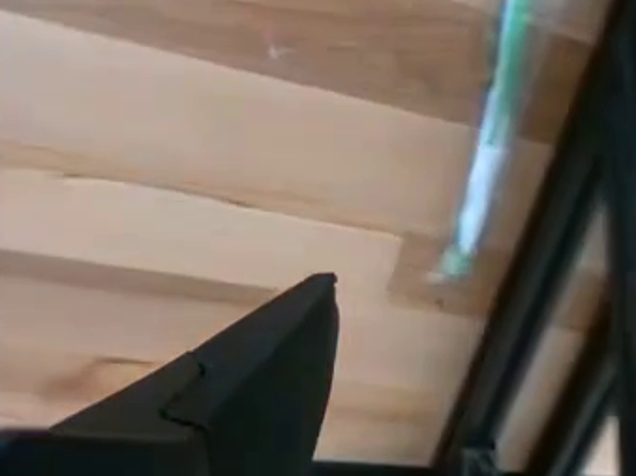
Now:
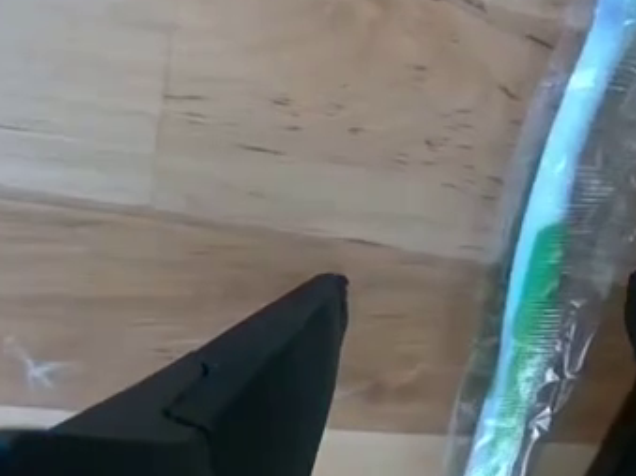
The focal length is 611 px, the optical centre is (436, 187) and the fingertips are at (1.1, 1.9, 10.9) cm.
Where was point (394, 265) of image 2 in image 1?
[447, 8]
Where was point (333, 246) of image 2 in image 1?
out of view
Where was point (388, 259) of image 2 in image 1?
[444, 5]
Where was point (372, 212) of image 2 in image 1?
out of view
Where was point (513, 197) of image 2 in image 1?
out of view
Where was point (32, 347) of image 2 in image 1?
[276, 36]
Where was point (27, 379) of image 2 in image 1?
[269, 54]
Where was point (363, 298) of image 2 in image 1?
[432, 27]
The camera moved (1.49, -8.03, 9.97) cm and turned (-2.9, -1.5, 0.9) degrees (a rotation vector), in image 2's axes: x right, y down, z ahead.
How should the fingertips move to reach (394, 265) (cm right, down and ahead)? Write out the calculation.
Same point in image 1: (447, 8)
Lens distortion: small
Without the rotation = (447, 8) rotated by (2.9, 1.5, -0.9) degrees = (460, -27)
Parallax in y = -27 − 265 = -292 px
Pixels from centre = -27 − 187 = -214 px
Depth = (focal length × move down − pixels from centre × move ahead) ÷ parallax = (611 × (-8.03) − (-214) × 9.97) ÷ (-292) = (-4906.33 − (-2133.58)) ÷ (-292) = -2772.75 ÷ (-292) = 9.5 cm
Right of the camera = (x − centre x) × depth ÷ focal length = (394 − 436) × 9.5 ÷ 611 = -0.7 cm
Down from the camera = (y − centre y) × depth ÷ focal length = (265 − 187) × 9.5 ÷ 611 = 1.2 cm
Offset = (right, down, depth) − fingertips = (-0.7, 1.2, 9.5) − (1.1, 1.9, 10.9) = (-1.8, -0.7, -1.4) cm
Between the fingers? maybe
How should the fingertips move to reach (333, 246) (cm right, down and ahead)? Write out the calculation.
Same point in image 1: out of view, so can't triangulate
Estimated depth ≈ 9.1 cm
Right of the camera = (x − centre x) × depth ÷ focal length = (333 − 436) × 9.1 ÷ 611 = -1.5 cm
Down from the camera = (y − centre y) × depth ÷ focal length = (246 − 187) × 9.1 ÷ 611 = 0.9 cm
Offset = (right, down, depth) − fingertips = (-1.5, 0.9, 9.1) − (1.1, 1.9, 10.9) = (-2.6, -1.0, -1.8) cm
Between the fingers? maybe
